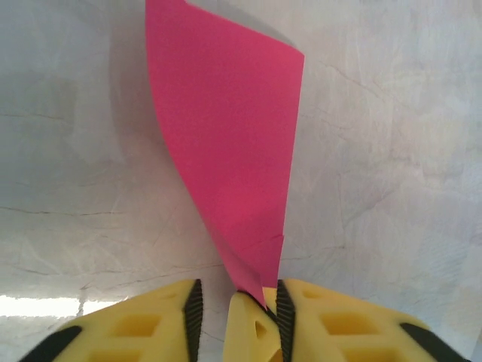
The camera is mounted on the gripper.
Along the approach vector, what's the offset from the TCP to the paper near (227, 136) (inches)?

1.9

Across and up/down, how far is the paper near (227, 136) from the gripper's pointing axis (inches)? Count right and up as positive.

(-0.2, 1.4)

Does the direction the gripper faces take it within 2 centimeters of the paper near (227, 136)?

No.

